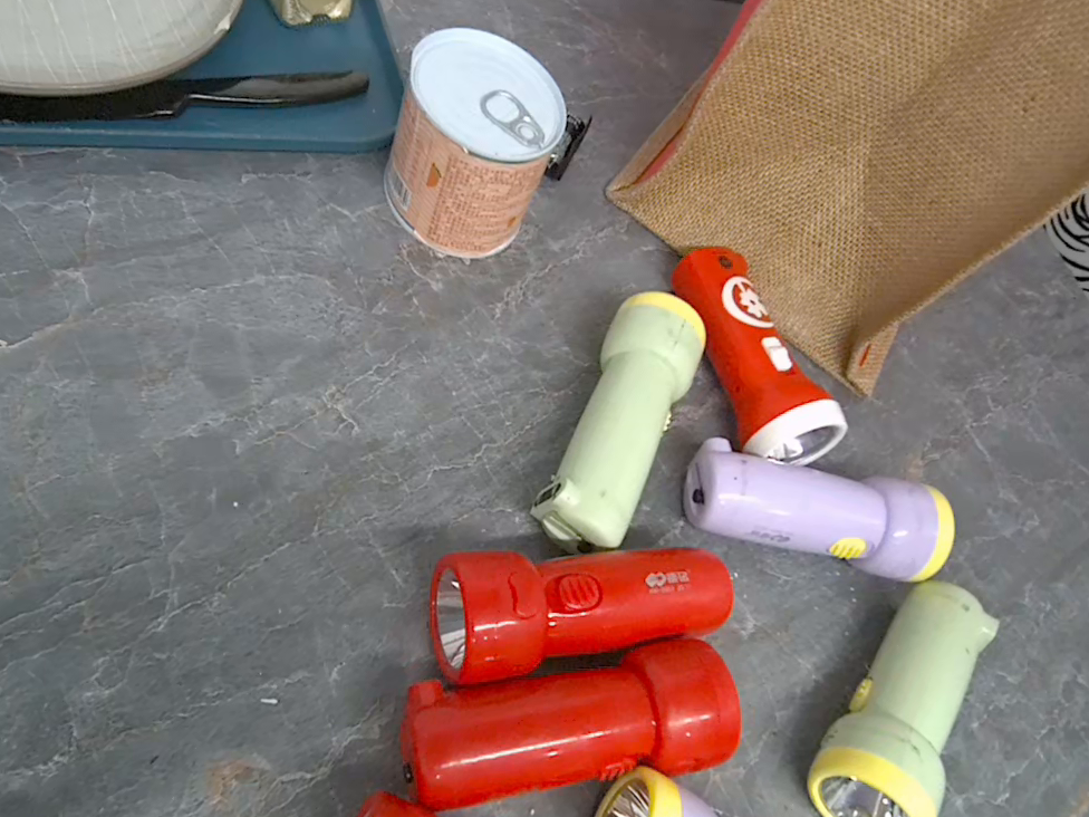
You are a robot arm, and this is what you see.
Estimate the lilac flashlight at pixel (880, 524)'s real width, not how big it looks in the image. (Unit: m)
It's about 0.034 meters across.
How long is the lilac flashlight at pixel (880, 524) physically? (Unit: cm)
Roughly 12.6 centimeters at its longest.
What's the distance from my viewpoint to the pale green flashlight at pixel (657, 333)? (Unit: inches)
It's roughly 13.4 inches from the lens.
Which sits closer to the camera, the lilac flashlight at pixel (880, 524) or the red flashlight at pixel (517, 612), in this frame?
That would be the red flashlight.
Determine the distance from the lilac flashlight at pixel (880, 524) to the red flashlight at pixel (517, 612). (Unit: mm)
Straight line: 190 millimeters.
